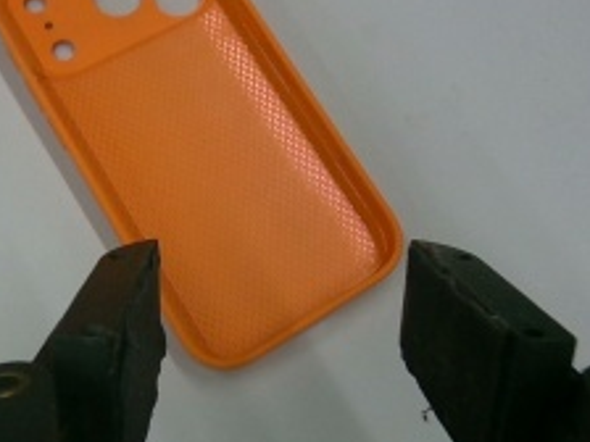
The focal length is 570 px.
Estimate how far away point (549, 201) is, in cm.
19.0
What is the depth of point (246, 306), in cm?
17.3
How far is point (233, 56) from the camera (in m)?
0.19
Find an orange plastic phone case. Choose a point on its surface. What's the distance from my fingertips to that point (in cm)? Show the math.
Where the fingertips would meet: at (278, 282), depth ≈ 11.2 cm
Orange plastic phone case: at (217, 164), depth ≈ 18.3 cm
Ahead = object depth - fingertip depth = 18.3 - 11.2 = 7.1 cm
Right of the fingertips ≈ -1.4 cm
Down from the fingertips ≈ -3.3 cm
Distance = √(ahead² + right² + down²) = √(7.1² + (-1.4)² + (-3.3)²) = 8.0 cm
